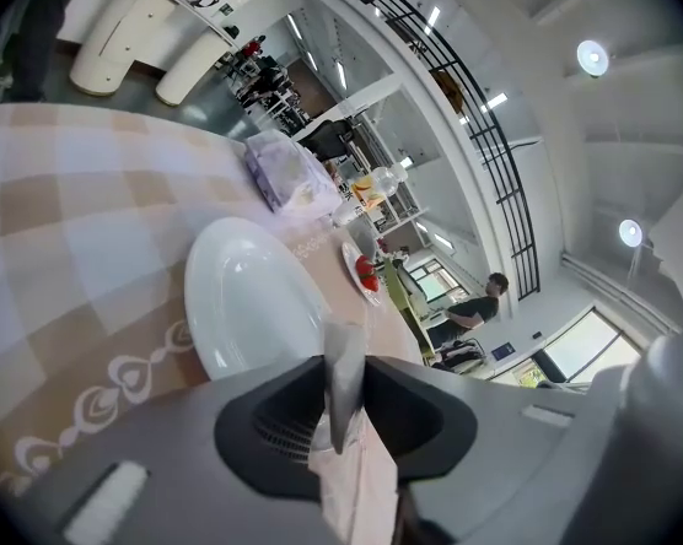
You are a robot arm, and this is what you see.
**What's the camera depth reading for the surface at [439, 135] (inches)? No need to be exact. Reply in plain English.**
I'd estimate 88 inches.

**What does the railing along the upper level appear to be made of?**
The railing appears to be made of dark metal.

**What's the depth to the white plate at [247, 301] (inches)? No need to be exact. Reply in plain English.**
Close to 5 inches.

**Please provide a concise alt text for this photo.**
A tilted wide-angle view shows a robotic gripper holding a pale, thin material over a table with a checked cloth in a bright indoor workspace.

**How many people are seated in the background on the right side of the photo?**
One person is seated there.

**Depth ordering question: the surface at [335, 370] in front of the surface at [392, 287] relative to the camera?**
Yes.

